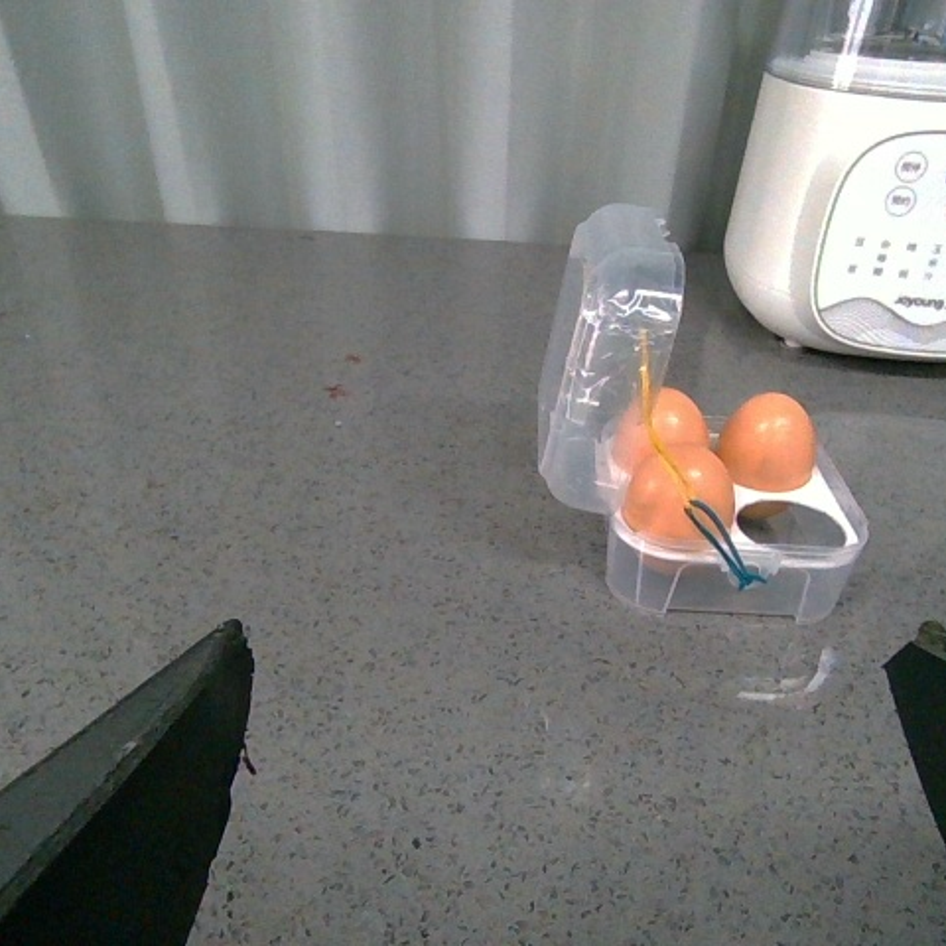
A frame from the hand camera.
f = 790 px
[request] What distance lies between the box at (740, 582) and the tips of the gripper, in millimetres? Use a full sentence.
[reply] Distance from the claw tips to the box at (740, 582) is estimated at 205 millimetres.
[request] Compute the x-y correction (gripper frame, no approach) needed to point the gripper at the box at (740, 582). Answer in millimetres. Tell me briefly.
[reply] Move the gripper 79 millimetres right and 107 millimetres down.
